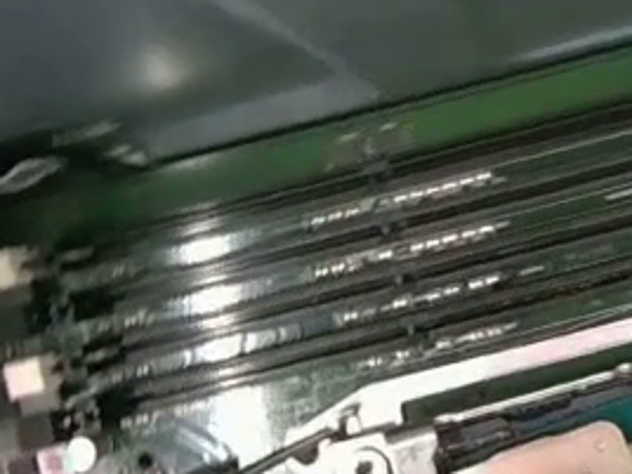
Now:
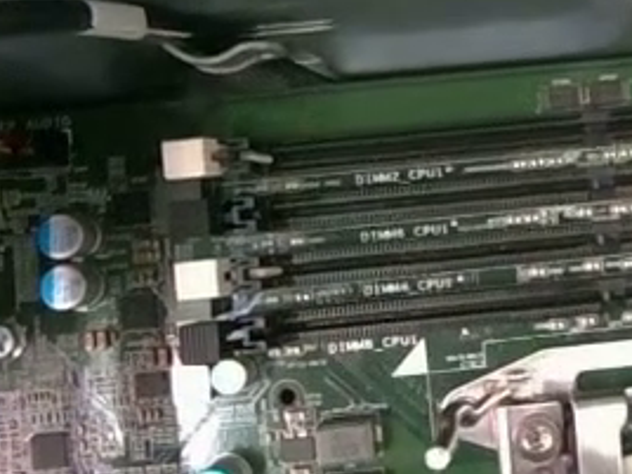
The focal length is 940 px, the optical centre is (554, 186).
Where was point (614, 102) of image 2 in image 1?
[397, 148]
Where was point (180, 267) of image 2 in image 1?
[8, 368]
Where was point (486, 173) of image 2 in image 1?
[290, 233]
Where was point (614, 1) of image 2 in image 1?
[343, 72]
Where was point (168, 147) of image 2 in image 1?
out of view
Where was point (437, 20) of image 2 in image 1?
[201, 109]
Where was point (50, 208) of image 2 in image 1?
out of view
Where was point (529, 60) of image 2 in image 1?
[314, 122]
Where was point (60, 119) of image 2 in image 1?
out of view
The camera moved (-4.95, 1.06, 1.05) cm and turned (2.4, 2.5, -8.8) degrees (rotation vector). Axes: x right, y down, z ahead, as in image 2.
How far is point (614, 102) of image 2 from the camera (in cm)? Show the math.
Same point in image 1: (397, 148)
Lens distortion: small
Corrected for the turn = (397, 148) rotated by (-2.4, -2.5, 8.8) degrees = (360, 160)
Shift in x = 360 - 614 = -254 px
Pixels from centre = 360 - 554 = -194 px
Depth = (focal length * move right - pixels from centre * move ahead) / shift = (940 * (-4.95) - (-194) * 1.05) / (-254) = (-4653 - (-203.7)) / (-254) = -4449.3 / (-254) = 17.5 cm
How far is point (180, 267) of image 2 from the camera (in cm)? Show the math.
Same point in image 1: (8, 368)
Lens distortion: too large to triangulate
Depth by eye ≈ 15.2 cm
